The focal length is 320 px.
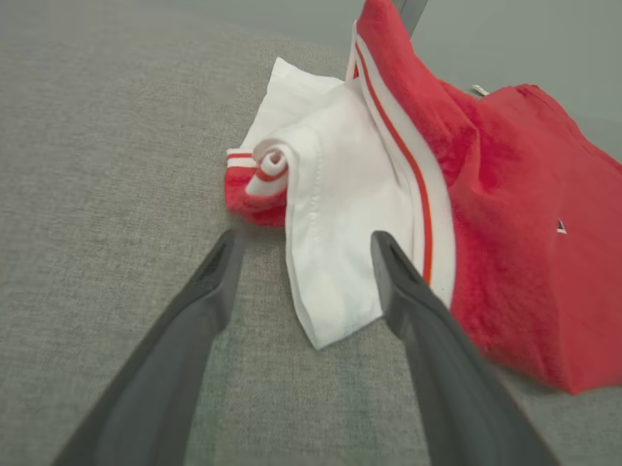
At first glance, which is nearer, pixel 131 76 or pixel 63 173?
pixel 63 173

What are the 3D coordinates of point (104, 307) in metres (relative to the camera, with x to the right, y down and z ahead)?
(-0.079, 0.029, 0.117)

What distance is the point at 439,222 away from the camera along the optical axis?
0.490 feet

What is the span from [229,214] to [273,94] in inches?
4.42

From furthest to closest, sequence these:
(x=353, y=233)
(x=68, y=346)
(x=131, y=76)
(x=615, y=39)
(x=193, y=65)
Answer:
(x=615, y=39), (x=193, y=65), (x=131, y=76), (x=353, y=233), (x=68, y=346)

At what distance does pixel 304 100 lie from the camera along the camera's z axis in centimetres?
21.9

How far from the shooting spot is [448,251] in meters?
0.14

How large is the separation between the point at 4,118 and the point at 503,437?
242 millimetres

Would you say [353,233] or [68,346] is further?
[353,233]

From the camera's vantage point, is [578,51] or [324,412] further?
[578,51]

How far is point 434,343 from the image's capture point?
2.73 inches

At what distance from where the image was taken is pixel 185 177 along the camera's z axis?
0.16m

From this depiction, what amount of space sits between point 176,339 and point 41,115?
17.8 cm

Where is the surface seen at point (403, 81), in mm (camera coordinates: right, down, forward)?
(44, -72, 148)

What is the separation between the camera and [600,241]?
0.21 meters

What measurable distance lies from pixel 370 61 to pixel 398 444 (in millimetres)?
166

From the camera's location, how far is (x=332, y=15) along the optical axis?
1.847 ft

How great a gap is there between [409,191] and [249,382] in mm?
113

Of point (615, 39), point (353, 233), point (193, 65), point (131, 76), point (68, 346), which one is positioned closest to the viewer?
point (68, 346)

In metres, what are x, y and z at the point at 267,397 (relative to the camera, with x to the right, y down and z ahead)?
(-0.016, 0.060, 0.116)

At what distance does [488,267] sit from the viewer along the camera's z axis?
13.6cm

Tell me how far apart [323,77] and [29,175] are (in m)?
0.21

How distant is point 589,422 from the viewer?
142 mm
